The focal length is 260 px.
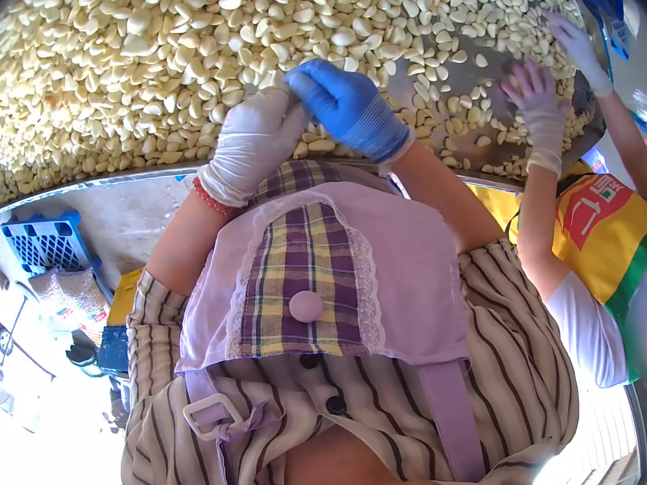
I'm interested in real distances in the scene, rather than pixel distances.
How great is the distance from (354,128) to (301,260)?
5.46 inches

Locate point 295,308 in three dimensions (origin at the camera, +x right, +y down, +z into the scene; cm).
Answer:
(-1.5, 3.6, 13.9)

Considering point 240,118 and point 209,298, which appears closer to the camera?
point 209,298

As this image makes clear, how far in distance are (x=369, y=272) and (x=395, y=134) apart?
0.145m

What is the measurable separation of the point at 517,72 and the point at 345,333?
1.777 ft

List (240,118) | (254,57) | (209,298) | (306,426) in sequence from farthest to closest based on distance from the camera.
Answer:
(254,57), (240,118), (209,298), (306,426)

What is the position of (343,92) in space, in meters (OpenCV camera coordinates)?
(0.018, -0.138, 0.209)

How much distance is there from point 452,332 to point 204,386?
6.29 inches

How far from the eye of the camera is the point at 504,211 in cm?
54.3

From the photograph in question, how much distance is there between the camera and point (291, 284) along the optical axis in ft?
0.500

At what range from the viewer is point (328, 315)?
146 mm

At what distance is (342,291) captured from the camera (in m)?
0.159

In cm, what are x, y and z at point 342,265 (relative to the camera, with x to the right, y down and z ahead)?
(1.2, 1.5, 17.0)

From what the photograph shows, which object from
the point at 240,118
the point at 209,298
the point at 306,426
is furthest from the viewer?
the point at 240,118

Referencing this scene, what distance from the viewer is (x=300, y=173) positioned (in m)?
0.290

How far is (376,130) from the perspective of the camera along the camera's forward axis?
0.228 meters

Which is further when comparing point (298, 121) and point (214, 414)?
point (298, 121)

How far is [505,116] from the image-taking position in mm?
382

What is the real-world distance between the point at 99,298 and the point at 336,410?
9.230 ft

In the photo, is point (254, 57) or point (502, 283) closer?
point (502, 283)

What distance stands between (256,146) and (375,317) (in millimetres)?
172

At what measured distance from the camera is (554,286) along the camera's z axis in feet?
0.986

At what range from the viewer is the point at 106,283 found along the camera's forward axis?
74.77 inches
